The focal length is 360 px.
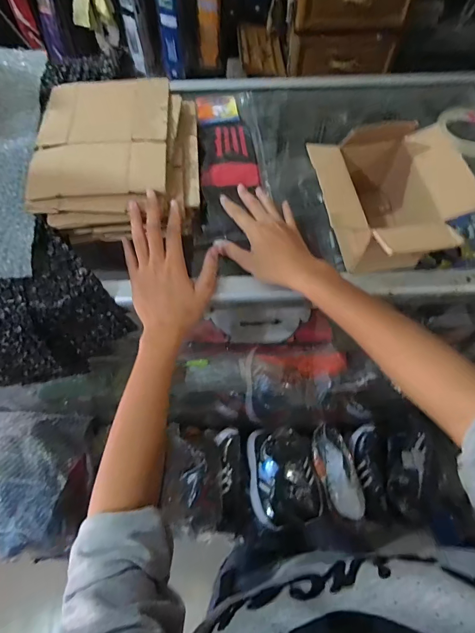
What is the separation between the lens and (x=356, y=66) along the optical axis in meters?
1.435

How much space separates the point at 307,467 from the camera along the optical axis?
105.3 cm

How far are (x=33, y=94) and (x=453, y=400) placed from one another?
2.201 ft

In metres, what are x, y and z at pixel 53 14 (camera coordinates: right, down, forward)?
(-0.740, -1.215, 1.455)

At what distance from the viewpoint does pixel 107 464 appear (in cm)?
37.0

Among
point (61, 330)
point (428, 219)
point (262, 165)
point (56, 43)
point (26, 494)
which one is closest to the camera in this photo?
point (428, 219)

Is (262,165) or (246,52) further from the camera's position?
(246,52)

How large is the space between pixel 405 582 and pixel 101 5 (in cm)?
200.3

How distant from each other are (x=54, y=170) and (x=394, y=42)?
1.511 m

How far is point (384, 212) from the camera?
0.478m

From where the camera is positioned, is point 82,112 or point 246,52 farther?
point 246,52

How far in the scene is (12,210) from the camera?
449 mm

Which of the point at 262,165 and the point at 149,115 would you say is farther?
the point at 262,165

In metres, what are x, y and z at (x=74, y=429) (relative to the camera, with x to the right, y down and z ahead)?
(-0.399, 0.276, 0.886)

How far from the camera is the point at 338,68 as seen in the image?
144.9 centimetres

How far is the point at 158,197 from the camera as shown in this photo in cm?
41.9

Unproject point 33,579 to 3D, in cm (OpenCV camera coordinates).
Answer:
(-89.6, 115.2, 158.7)

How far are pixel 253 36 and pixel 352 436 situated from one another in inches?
68.70

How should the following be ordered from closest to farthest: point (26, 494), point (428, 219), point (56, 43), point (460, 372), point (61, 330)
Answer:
point (460, 372) → point (428, 219) → point (61, 330) → point (26, 494) → point (56, 43)

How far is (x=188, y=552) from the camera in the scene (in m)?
0.885

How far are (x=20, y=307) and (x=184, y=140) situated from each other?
294 millimetres

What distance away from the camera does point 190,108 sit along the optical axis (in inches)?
20.52

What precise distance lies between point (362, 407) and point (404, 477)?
8.60 inches
